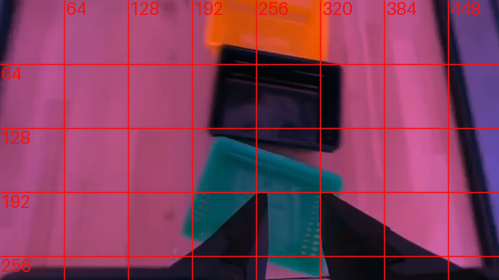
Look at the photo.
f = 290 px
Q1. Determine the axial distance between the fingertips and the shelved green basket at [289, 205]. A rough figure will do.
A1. 22 cm

